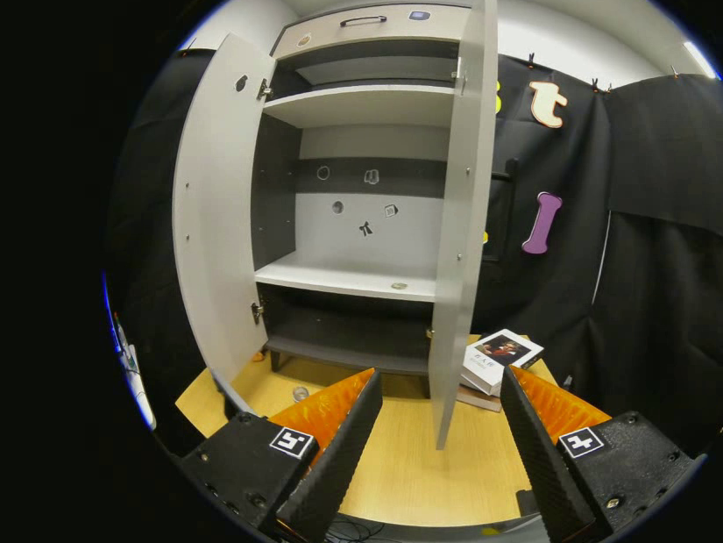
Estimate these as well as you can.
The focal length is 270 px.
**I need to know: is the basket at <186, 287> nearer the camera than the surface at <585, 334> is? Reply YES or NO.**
No basket in view.

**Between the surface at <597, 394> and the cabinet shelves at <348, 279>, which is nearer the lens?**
The cabinet shelves at <348, 279>.

